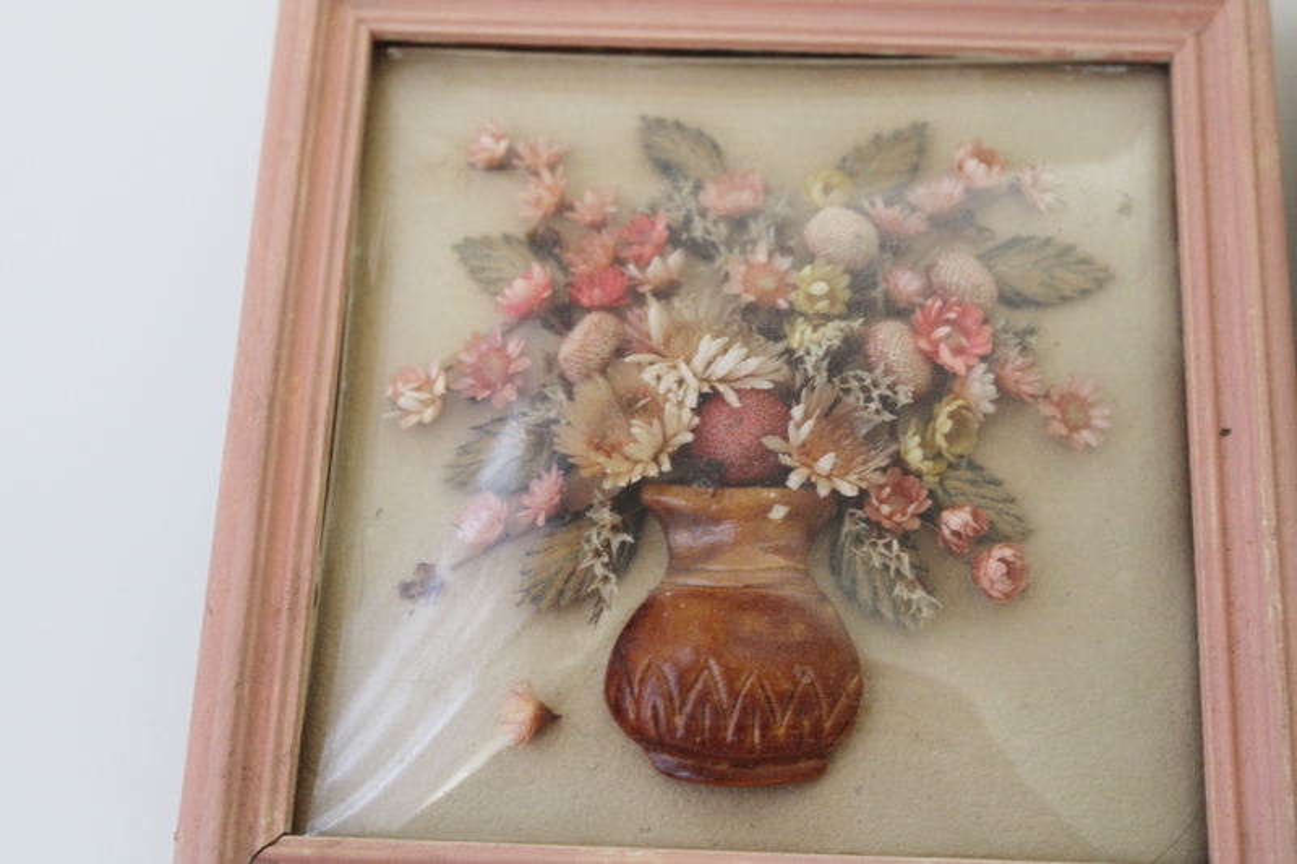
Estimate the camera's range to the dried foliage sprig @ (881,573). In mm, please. 230 mm
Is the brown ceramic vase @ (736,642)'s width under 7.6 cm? yes
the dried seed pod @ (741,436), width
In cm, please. 1.5 cm
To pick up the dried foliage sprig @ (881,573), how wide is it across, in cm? 1.2 cm
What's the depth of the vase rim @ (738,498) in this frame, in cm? 22.9 cm
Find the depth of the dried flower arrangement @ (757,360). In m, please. 0.235 m
